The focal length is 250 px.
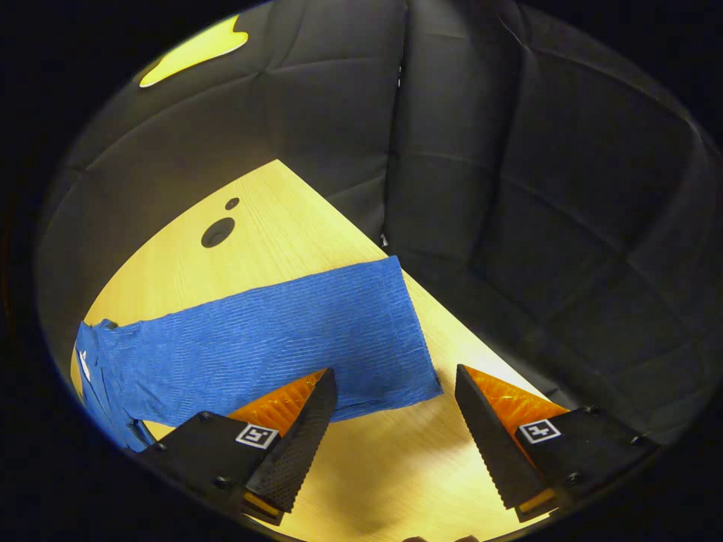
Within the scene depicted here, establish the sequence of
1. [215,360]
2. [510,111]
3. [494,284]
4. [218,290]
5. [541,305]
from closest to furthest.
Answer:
[215,360]
[218,290]
[510,111]
[541,305]
[494,284]

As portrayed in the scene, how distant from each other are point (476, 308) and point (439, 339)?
63.3cm

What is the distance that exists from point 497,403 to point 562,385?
779 millimetres

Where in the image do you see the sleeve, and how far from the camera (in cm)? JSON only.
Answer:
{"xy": [261, 346], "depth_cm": 16.3}

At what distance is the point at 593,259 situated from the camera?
335 millimetres

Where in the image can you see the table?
(390,467)

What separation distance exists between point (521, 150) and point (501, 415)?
1.679 feet

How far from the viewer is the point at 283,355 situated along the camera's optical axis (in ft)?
0.512

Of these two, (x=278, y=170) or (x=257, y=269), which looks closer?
(x=257, y=269)

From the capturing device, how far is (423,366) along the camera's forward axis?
0.135m

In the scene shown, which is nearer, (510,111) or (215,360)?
(215,360)

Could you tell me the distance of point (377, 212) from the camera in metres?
0.694

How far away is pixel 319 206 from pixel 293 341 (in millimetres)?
167

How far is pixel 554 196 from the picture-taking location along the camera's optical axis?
34.9 centimetres

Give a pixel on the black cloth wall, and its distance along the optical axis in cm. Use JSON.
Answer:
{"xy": [510, 225], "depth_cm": 49.0}

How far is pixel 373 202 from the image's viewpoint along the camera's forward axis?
0.650 metres

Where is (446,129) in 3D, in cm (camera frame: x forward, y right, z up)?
(40.5, 17.0, 34.7)

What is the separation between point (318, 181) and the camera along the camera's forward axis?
0.489 meters

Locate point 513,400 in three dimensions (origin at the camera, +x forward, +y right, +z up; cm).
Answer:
(8.0, 6.8, -6.9)
